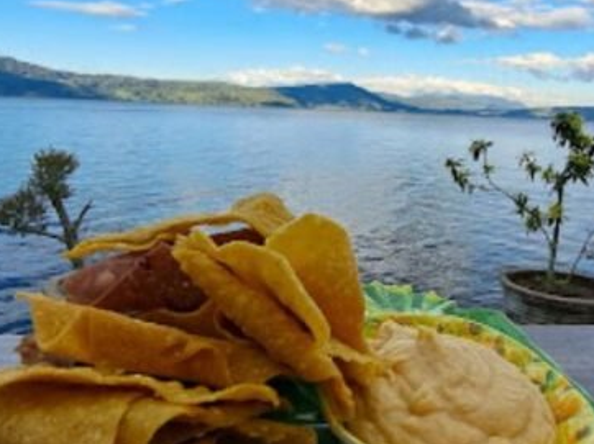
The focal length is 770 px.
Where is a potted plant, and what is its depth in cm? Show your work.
Location: (552, 218)
Edge pixels: (552, 118), (581, 321)
Size in the image = sqrt((581 - 552)^2 + (321 - 118)^2) = 205 px
Physical size: about 45.8 cm
Distance from the camera = focal length * physical size / size in the image = 770 * 45.8 / 205 = 172.0 cm
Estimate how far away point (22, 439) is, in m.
0.25
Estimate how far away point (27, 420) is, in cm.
25.5
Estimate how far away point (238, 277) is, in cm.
30.5
